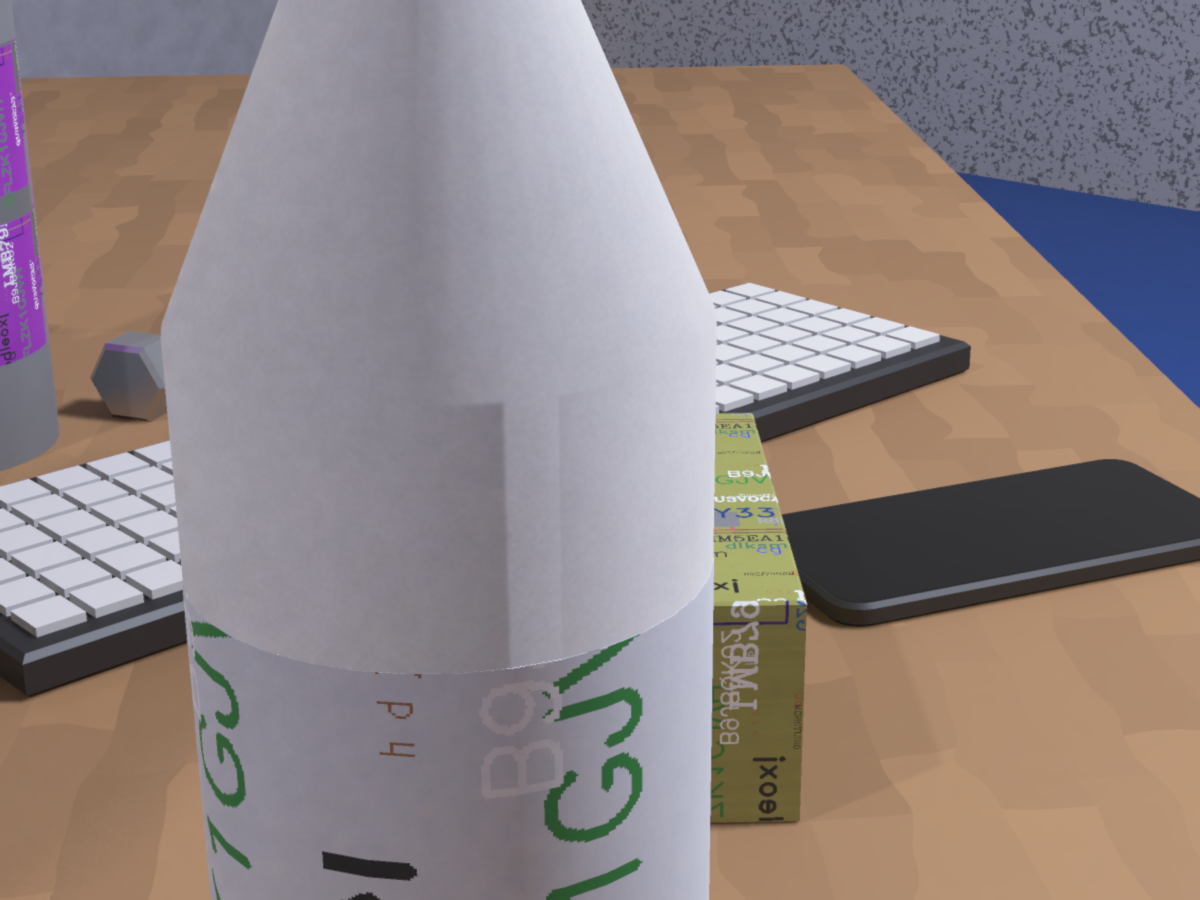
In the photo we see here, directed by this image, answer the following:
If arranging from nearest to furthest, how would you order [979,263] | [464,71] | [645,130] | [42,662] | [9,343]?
[464,71] → [42,662] → [9,343] → [979,263] → [645,130]

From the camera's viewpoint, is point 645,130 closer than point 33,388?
No

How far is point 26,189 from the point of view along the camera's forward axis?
72.1 cm

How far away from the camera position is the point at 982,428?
2.511ft

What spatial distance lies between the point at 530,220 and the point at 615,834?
8.5 cm

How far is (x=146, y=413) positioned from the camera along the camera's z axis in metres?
0.776

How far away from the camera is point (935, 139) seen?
4257 mm

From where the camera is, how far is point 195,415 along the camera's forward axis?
0.249 m

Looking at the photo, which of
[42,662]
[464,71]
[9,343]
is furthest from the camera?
[9,343]

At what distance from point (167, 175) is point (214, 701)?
0.981m

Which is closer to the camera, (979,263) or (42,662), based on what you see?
(42,662)

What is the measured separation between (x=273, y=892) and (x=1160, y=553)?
433 millimetres

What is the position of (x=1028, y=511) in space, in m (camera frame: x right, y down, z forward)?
(0.146, 0.021, 0.664)

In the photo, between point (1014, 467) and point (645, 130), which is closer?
point (1014, 467)

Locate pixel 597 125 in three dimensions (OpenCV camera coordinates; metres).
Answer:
(0.000, -0.041, 0.246)

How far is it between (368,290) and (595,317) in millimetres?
28

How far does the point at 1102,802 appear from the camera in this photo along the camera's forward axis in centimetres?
50.2

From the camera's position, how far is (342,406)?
0.235m

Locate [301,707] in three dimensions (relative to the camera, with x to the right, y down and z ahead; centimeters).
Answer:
(-3.9, 3.3, 25.2)

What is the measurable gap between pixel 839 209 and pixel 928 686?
1.907 feet

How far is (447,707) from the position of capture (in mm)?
248

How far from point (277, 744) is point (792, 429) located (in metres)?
0.519

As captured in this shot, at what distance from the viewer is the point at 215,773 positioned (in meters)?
0.271
